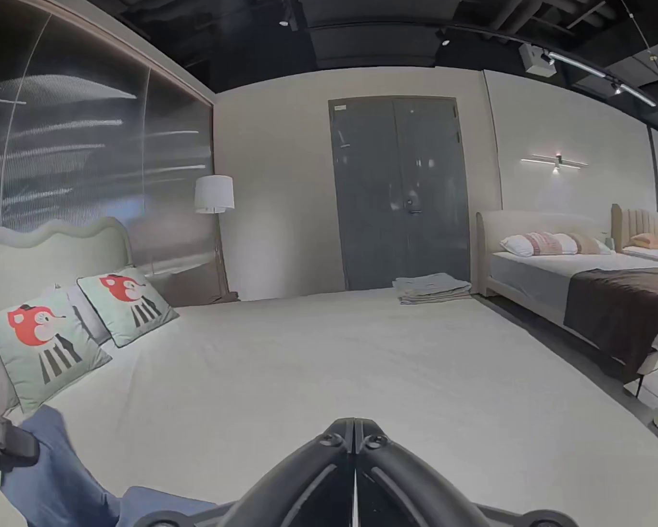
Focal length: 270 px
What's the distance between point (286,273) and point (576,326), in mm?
2729 millimeters
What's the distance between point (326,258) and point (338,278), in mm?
257 millimeters
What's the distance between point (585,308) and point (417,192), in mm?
2046 millimeters
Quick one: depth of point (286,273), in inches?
119.3 inches
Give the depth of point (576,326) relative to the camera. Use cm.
116.4 centimeters
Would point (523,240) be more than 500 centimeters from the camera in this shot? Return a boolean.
False
